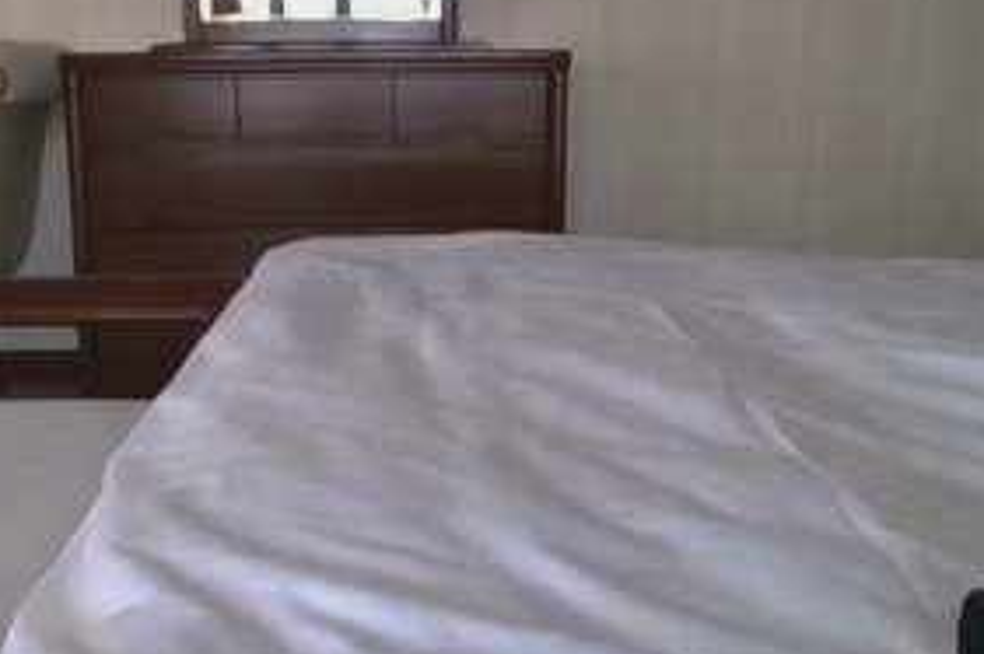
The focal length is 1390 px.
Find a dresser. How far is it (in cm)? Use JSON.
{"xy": [215, 152], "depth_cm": 319.7}
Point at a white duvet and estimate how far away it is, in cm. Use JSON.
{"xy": [470, 550], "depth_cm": 67.6}
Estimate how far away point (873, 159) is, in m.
3.68
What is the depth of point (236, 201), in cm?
322.0
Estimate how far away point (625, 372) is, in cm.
101.4
